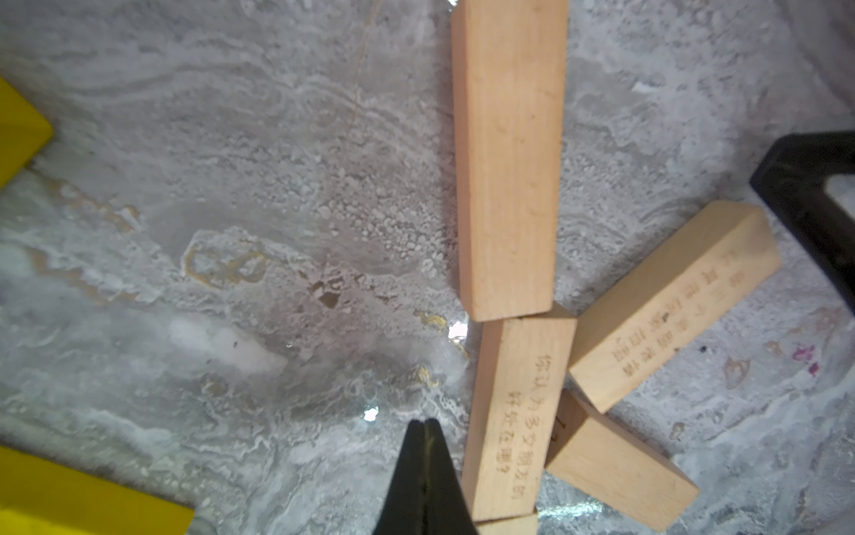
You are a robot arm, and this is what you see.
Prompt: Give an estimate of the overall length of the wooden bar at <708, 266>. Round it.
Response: 7 cm

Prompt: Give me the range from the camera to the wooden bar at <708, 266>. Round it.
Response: 9 cm

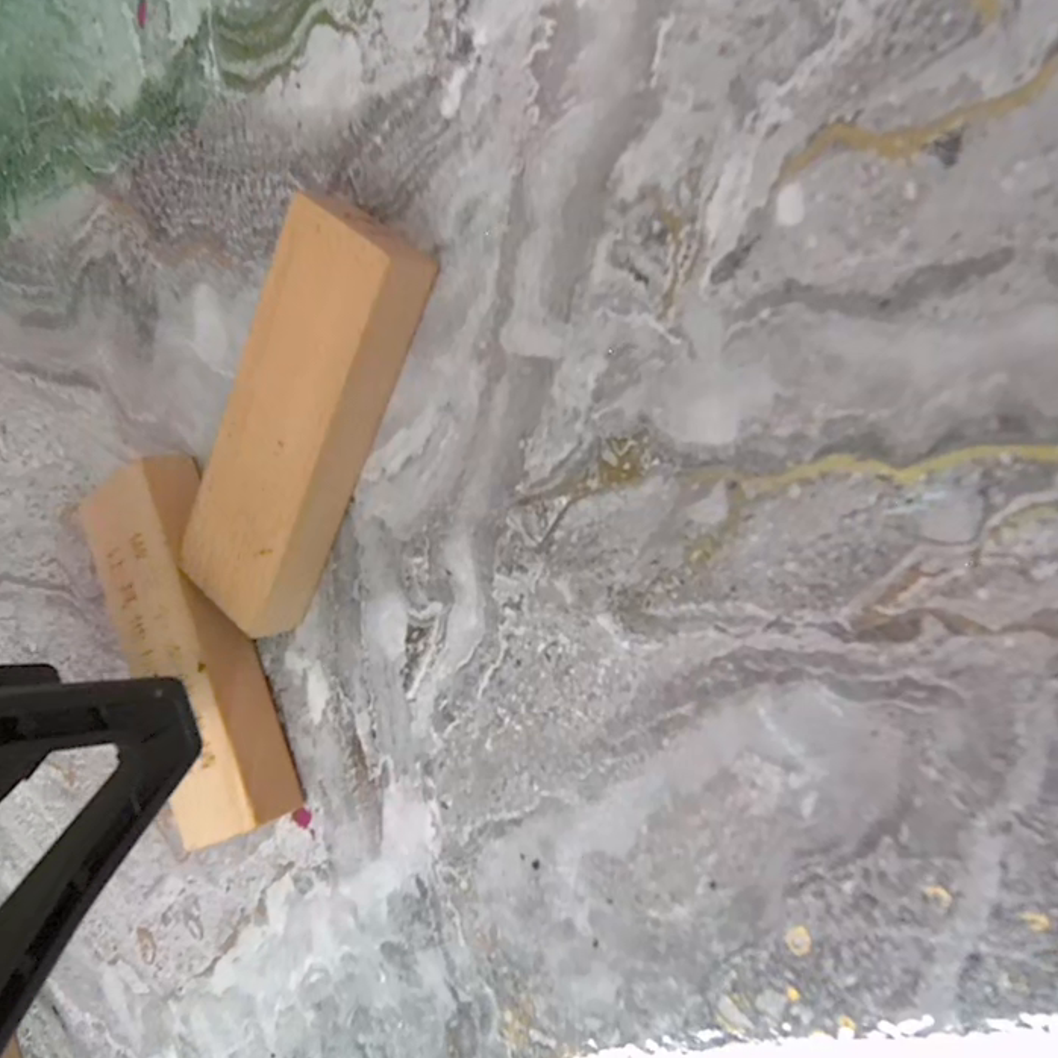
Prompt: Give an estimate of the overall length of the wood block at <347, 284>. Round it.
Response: 8 cm

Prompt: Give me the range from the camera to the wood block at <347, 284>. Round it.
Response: 17 cm

